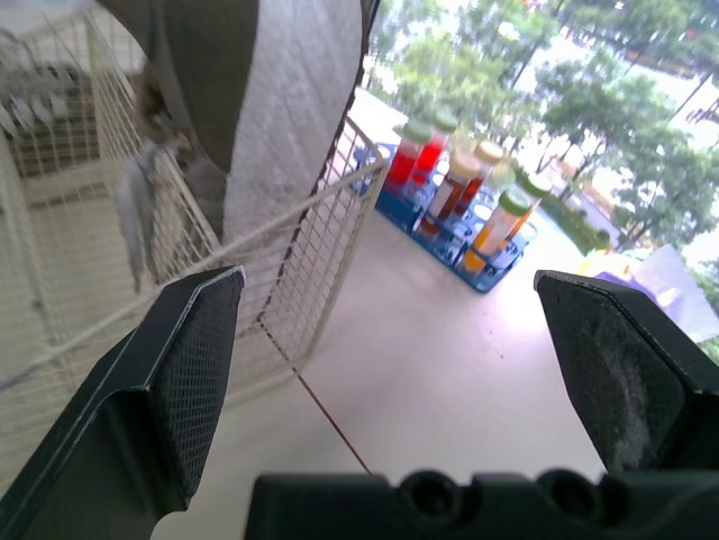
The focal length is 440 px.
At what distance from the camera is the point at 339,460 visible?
0.31m

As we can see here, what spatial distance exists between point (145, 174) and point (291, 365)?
7.41 inches

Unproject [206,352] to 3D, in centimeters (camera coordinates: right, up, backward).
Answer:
(-2.8, -1.5, -7.8)

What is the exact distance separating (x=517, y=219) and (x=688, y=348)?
0.42 m

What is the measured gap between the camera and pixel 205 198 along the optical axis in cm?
20.8

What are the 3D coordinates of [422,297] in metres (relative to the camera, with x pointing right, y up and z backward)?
(0.062, -0.027, -0.448)

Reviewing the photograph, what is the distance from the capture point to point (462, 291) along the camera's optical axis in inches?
18.42

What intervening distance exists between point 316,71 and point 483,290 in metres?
0.35

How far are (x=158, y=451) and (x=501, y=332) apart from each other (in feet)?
1.35

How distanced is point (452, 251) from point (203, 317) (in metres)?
0.43

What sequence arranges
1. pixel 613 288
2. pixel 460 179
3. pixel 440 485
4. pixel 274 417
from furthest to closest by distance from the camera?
pixel 460 179 → pixel 274 417 → pixel 613 288 → pixel 440 485

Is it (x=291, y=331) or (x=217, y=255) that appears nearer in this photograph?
(x=217, y=255)

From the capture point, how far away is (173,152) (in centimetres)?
20.6

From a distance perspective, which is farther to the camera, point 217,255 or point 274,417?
point 274,417

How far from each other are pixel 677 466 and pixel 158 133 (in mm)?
219

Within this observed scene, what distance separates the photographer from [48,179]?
38.7 centimetres

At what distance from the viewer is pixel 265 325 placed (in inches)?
14.39

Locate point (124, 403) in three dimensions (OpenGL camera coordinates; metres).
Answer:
(-0.032, -0.018, -0.059)

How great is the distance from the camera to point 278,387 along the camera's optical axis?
33.8 centimetres

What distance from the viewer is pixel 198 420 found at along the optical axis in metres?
0.07

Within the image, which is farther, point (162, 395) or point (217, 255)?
point (217, 255)

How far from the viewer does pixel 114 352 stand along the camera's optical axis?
6.5 cm

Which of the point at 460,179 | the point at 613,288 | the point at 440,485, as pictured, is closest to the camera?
the point at 440,485
